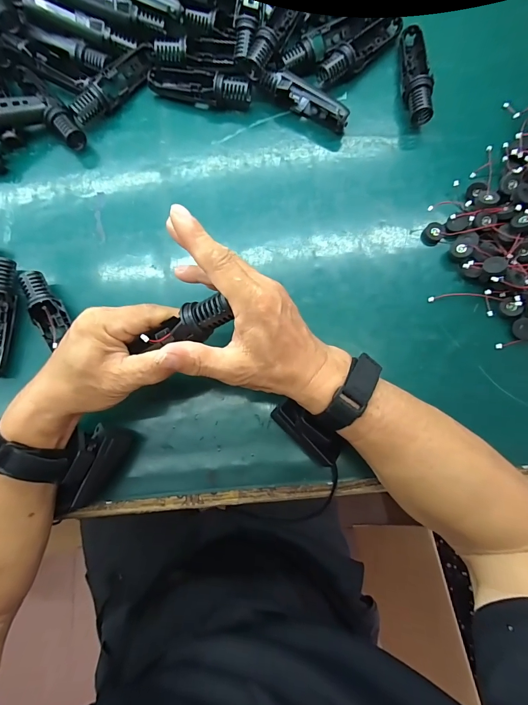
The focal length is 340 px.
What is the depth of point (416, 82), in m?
0.377
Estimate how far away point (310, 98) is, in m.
0.377
